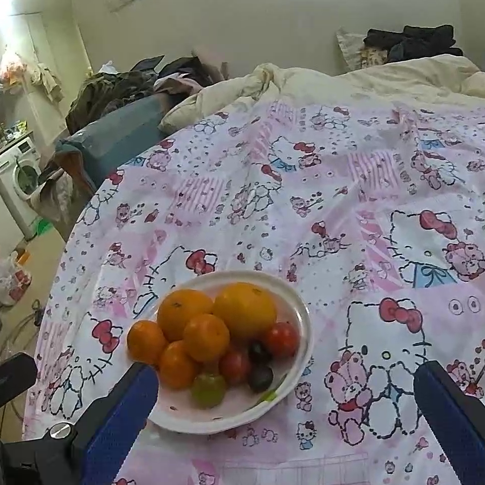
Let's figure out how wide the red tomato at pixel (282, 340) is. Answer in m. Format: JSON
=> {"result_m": 0.030}
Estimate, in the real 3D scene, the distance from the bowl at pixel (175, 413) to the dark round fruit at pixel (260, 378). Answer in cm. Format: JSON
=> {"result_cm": 8.4}
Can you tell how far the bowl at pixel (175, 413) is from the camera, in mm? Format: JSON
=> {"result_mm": 249}
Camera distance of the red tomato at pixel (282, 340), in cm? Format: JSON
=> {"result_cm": 27.5}
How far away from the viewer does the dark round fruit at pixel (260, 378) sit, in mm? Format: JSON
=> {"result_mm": 261}
